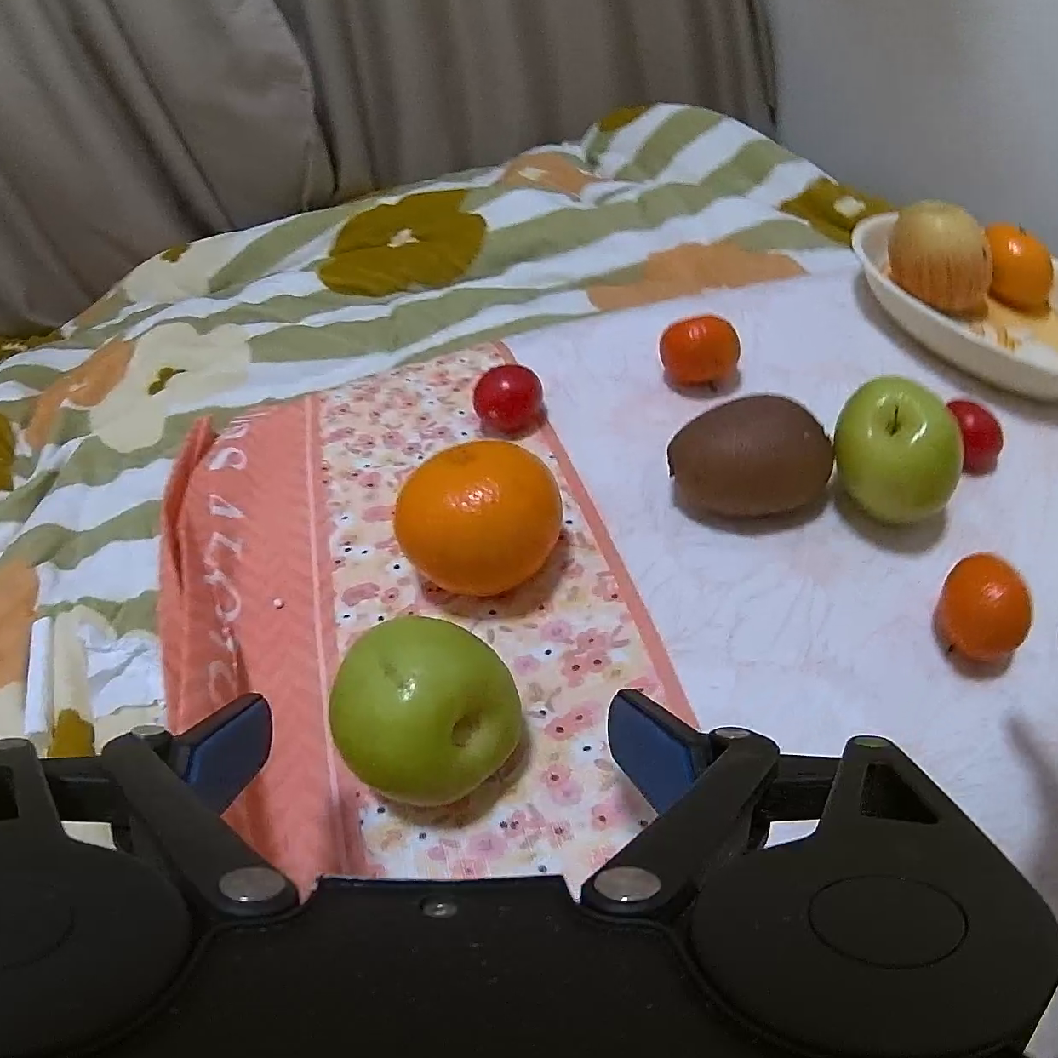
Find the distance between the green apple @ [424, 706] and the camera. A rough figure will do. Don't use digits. Fifteen centimetres.
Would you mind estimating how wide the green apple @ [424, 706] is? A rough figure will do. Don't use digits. Five centimetres.
